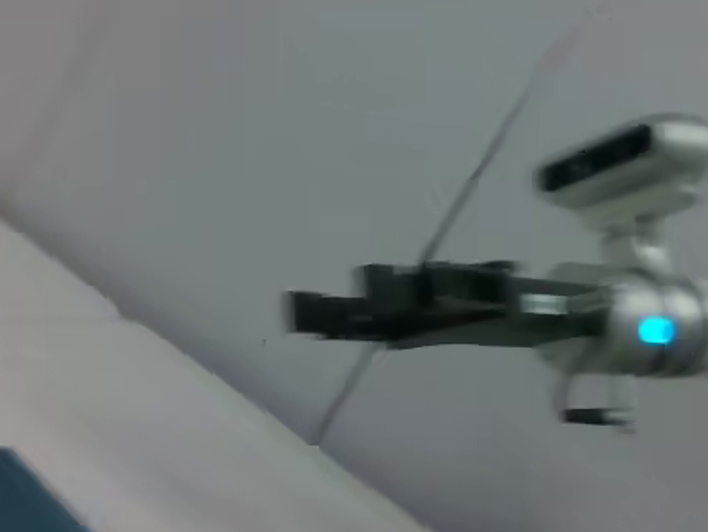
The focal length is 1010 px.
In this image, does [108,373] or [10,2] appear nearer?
[108,373]

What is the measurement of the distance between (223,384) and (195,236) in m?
0.139

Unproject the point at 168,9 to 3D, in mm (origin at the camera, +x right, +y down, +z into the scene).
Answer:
(-169, -234, 919)

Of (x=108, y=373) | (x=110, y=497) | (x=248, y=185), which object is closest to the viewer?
(x=110, y=497)

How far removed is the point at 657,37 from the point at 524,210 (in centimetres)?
16.9

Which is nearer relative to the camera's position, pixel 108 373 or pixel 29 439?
pixel 29 439

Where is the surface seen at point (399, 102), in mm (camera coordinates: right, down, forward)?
(39, -140, 867)

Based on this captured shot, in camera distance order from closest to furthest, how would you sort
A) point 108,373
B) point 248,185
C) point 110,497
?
point 110,497
point 108,373
point 248,185

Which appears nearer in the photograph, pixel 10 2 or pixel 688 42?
pixel 688 42

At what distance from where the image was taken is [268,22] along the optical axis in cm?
89.5

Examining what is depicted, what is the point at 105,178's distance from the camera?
3.081 ft

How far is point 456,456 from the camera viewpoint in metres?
0.862

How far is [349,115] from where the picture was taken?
0.878m

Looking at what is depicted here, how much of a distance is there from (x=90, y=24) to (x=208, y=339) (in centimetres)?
31.5

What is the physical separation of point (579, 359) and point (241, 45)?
48.5 cm

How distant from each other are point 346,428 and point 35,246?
33.5cm

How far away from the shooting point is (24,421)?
605 mm

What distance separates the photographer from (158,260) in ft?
3.040

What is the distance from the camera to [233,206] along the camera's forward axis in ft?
2.974

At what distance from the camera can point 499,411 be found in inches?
33.57

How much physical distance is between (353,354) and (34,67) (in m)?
0.411

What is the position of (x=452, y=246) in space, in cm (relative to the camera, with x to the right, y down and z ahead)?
(8.3, -1.6, 86.0)

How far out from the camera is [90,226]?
94.4 cm
